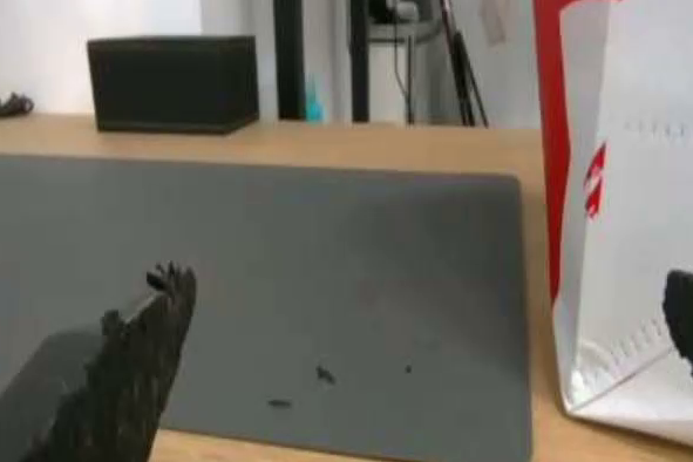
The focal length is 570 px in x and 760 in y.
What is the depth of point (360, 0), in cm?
148.0
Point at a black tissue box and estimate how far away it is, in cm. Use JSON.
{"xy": [157, 85], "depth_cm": 78.5}
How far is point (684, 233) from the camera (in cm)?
21.9
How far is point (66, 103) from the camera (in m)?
0.961
